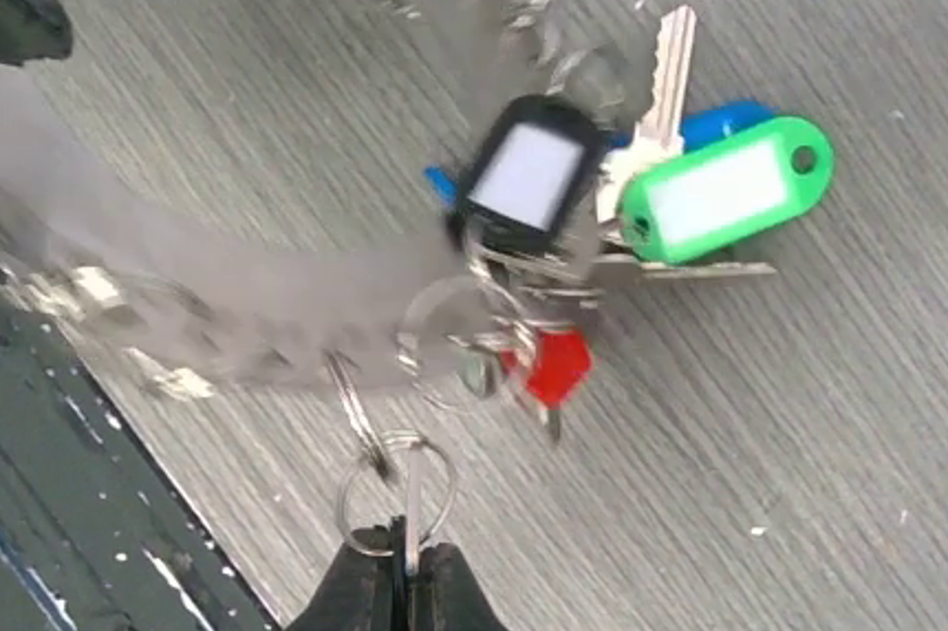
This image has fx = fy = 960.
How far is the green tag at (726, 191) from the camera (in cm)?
20.0
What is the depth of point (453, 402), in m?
0.25
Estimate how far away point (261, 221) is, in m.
0.25
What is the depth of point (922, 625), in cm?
23.1
